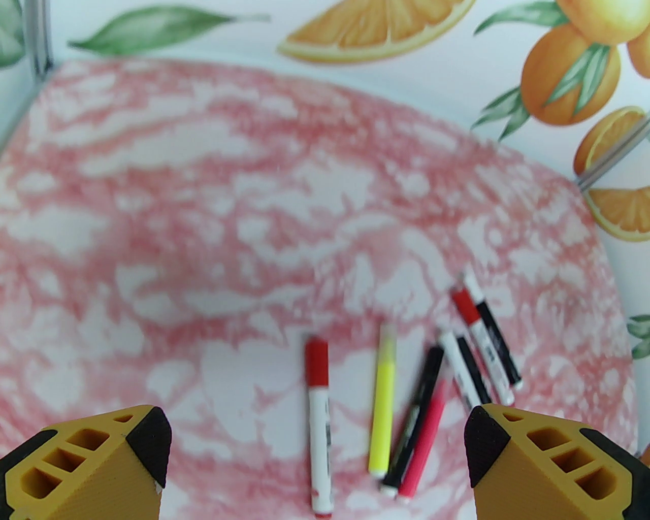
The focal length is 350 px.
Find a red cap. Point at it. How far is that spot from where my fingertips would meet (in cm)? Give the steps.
Where the fingertips would meet: at (297, 419), depth ≈ 9.2 cm
Red cap: at (317, 360), depth ≈ 25.4 cm
Forward = object depth − fingertip depth = 25.4 − 9.2 = 16.2 cm
Right of the fingertips ≈ 0.7 cm
Down from the fingertips ≈ 2.9 cm
Straight-line distance = √(forward² + right² + down²) = √(16.2² + 0.7² + 2.9²) = 16.5 cm
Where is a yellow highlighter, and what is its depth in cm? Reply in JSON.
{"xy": [384, 389], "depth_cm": 26.2}
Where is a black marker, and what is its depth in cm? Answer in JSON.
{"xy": [420, 401], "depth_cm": 26.5}
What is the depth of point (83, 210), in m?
0.25
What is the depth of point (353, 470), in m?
0.23
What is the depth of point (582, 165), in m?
0.63
